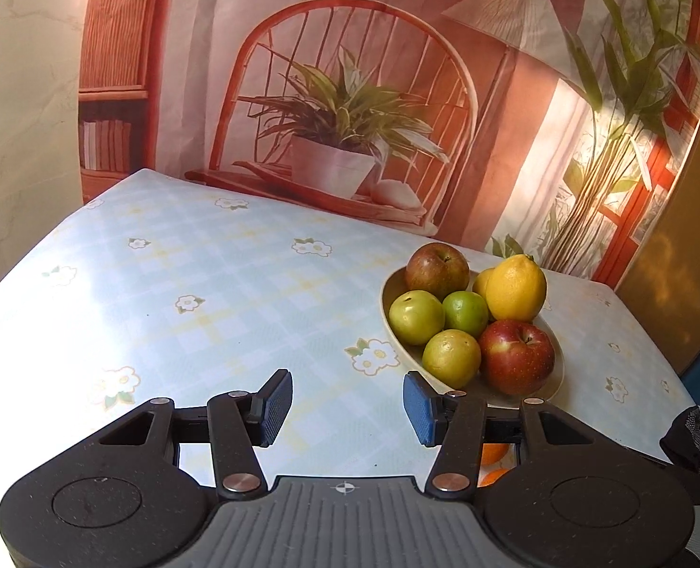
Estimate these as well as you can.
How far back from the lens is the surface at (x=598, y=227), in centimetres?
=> 60.0 centimeters
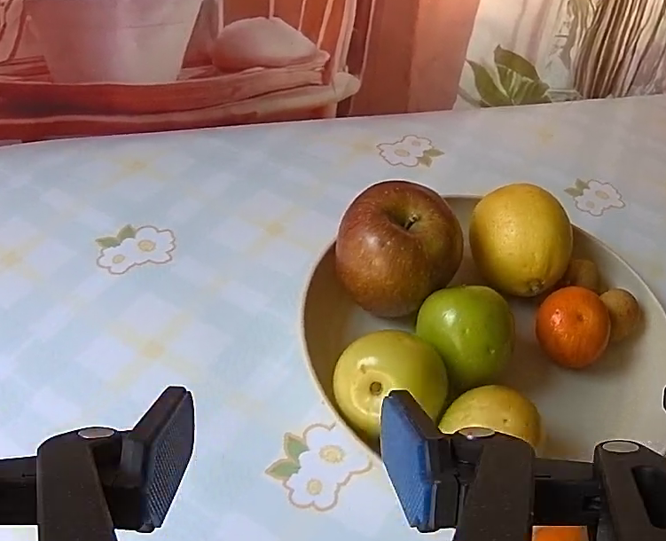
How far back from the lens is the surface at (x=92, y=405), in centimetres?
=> 28.4 centimeters
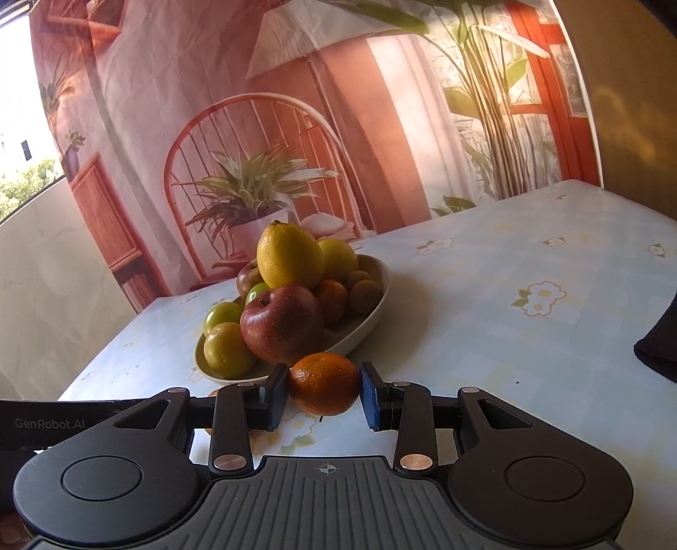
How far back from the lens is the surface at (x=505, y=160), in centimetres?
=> 46.1 centimeters
